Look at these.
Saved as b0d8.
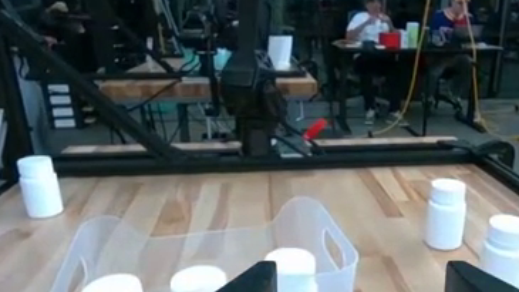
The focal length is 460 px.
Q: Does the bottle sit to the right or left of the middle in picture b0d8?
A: right
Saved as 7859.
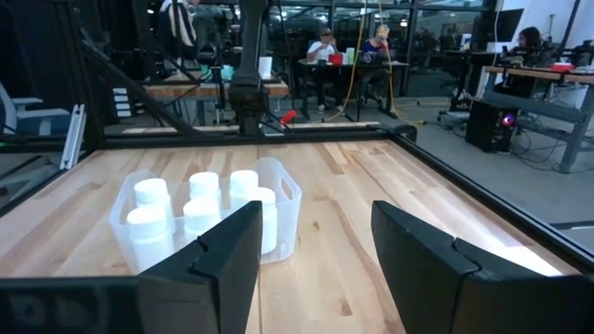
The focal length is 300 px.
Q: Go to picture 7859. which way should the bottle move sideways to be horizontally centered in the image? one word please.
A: right
